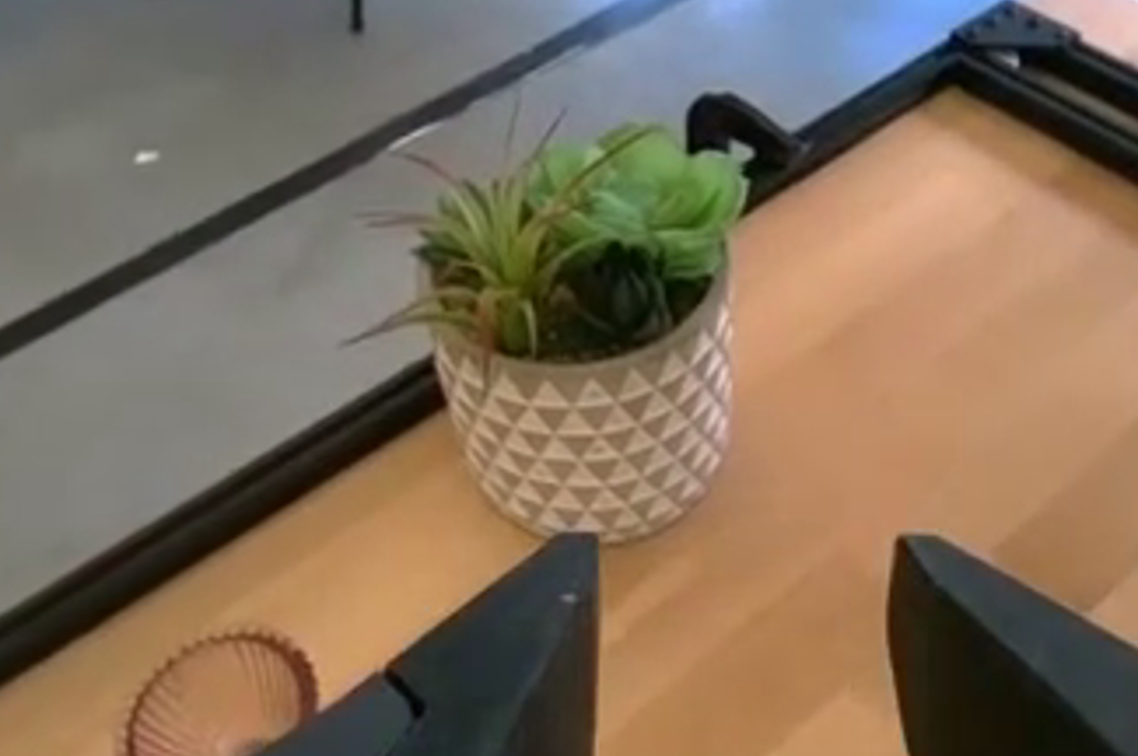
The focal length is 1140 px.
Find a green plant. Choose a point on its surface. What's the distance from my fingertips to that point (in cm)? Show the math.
Where the fingertips would meet: at (742, 584), depth ≈ 11.0 cm
Green plant: at (569, 250), depth ≈ 42.9 cm
Forward = object depth − fingertip depth = 42.9 − 11.0 = 31.9 cm
Right of the fingertips ≈ -3.6 cm
Down from the fingertips ≈ -7.0 cm
Distance = √(forward² + right² + down²) = √(31.9² + (-3.6)² + (-7.0)²) = 32.9 cm
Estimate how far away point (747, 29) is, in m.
2.38
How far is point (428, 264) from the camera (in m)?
0.46
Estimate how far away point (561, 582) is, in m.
0.09
